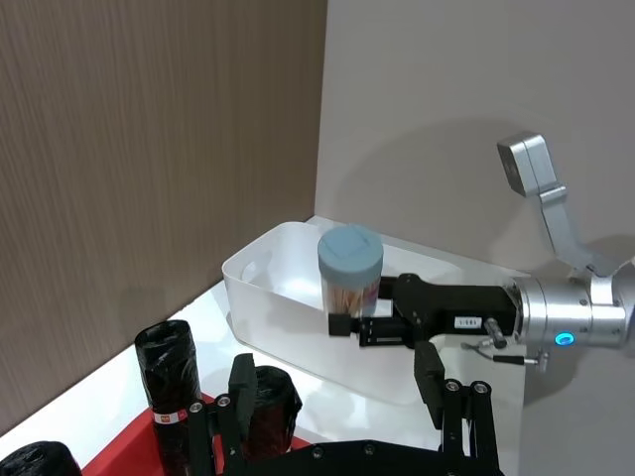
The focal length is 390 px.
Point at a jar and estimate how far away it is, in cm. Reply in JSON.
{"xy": [344, 297], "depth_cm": 31.3}
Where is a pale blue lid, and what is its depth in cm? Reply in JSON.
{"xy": [353, 253], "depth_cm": 30.6}
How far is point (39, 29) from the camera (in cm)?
35.0
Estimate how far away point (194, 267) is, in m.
0.615
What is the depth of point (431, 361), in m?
0.165
